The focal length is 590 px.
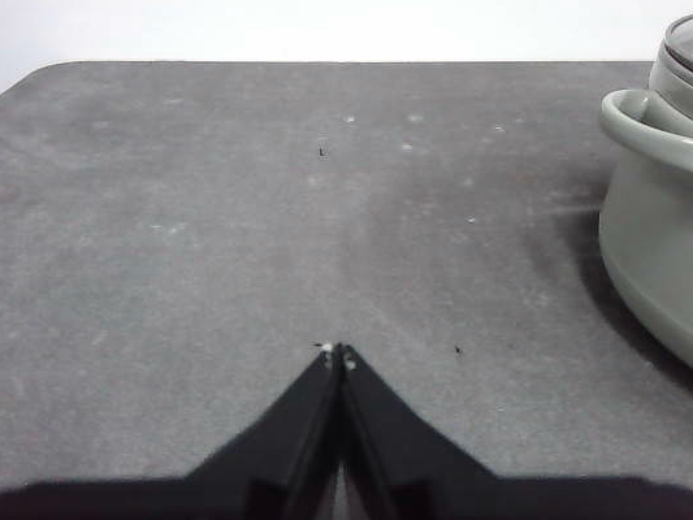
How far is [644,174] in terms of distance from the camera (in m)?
0.283

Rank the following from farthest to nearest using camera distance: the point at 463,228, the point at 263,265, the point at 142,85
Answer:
the point at 142,85, the point at 463,228, the point at 263,265

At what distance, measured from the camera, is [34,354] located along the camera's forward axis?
301 millimetres

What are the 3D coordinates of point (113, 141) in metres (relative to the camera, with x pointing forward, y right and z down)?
(0.523, -0.207, -0.106)

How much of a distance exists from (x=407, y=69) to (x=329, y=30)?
108mm

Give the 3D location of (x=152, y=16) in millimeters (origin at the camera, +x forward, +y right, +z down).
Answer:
(696, -230, -290)

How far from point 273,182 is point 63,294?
0.592 ft

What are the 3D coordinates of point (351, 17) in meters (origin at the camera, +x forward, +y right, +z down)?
(0.710, 0.006, -0.294)

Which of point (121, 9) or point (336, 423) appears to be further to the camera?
point (121, 9)

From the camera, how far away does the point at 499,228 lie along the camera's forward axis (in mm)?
411

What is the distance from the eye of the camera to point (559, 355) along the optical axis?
0.307 m

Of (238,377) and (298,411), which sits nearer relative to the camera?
(298,411)

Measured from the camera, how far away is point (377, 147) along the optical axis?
52.1 cm

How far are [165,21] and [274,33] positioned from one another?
0.426ft

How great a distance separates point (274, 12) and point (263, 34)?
1.18 inches

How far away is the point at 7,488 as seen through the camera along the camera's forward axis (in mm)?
239

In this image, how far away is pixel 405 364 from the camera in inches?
11.79

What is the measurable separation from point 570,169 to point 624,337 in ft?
0.677

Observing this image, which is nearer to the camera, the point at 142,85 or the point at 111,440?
the point at 111,440

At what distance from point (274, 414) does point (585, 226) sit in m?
0.364

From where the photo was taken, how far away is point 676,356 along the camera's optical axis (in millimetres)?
284

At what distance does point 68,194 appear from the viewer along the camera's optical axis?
441mm

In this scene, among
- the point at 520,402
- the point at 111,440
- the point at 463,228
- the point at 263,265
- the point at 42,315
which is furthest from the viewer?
the point at 463,228
